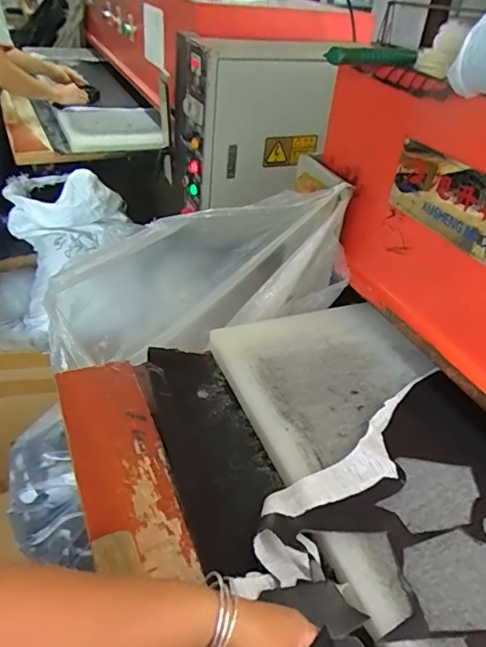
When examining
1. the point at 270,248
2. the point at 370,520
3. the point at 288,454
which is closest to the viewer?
the point at 370,520

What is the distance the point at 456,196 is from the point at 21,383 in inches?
46.62

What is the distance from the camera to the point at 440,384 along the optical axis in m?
0.786

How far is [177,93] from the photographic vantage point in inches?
55.32

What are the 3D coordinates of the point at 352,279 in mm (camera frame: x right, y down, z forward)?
(197, -80, 921)

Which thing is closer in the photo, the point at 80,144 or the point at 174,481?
the point at 174,481

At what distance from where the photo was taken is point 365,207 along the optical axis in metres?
0.889

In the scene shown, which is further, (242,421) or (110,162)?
(110,162)

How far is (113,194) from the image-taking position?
1.564 metres

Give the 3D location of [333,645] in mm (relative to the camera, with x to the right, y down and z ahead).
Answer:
(74, 262, 416)

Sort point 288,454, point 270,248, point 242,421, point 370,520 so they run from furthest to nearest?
point 270,248, point 242,421, point 288,454, point 370,520

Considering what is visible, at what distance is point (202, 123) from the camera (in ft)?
4.092

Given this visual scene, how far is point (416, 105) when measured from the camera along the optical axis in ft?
2.384

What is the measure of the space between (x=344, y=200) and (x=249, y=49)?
1.541 ft

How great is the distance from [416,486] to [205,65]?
100.4 cm

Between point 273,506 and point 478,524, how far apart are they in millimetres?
237

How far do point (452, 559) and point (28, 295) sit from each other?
134.2 centimetres

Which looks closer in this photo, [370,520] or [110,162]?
[370,520]

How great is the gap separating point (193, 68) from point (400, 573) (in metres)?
1.105

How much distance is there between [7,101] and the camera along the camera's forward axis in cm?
141.6

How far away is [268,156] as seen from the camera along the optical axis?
1.349 metres

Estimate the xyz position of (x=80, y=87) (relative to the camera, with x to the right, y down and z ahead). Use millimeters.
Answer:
(-548, -796, 1731)

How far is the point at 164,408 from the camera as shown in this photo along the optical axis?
2.420 ft
